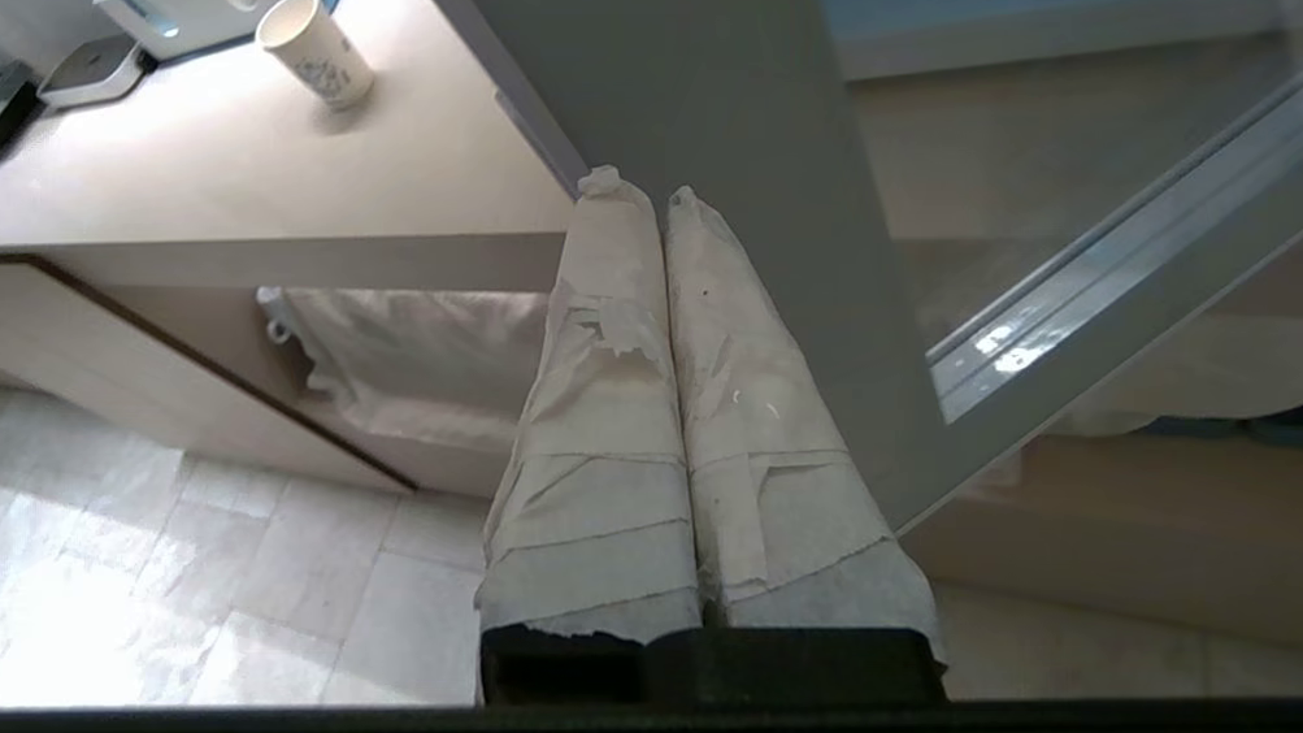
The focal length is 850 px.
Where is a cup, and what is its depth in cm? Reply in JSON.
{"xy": [302, 38], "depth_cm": 73.2}
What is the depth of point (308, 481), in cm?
180.5
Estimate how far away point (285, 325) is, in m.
1.27
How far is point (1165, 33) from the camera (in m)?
0.44
